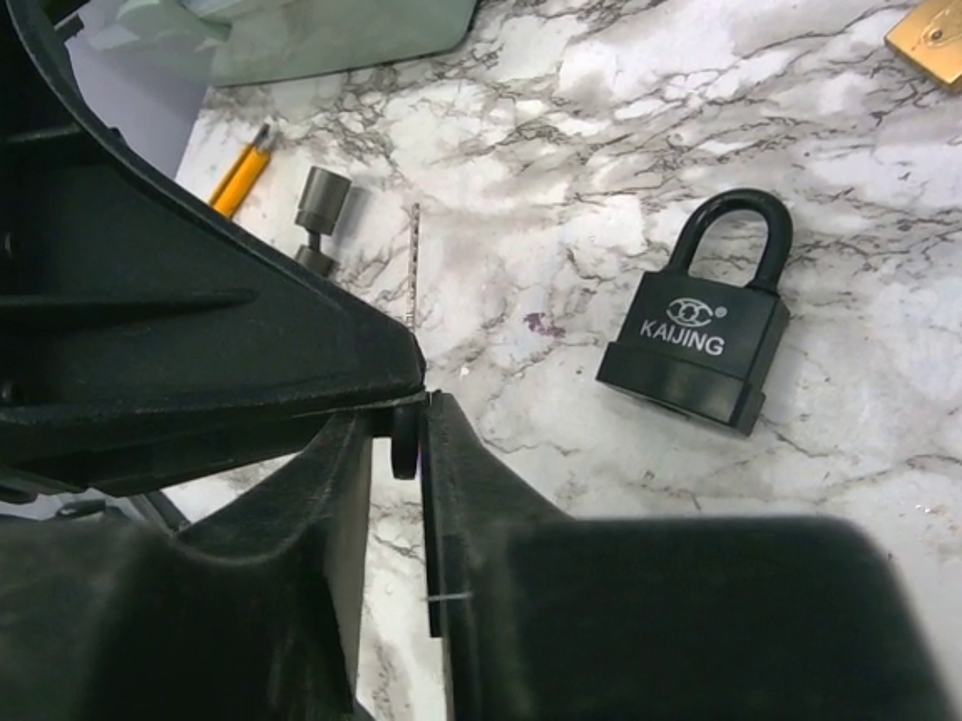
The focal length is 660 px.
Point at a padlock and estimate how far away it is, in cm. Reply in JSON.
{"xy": [691, 352], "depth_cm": 22.9}
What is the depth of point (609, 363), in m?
0.250
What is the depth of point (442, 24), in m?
0.386
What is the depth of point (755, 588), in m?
0.031
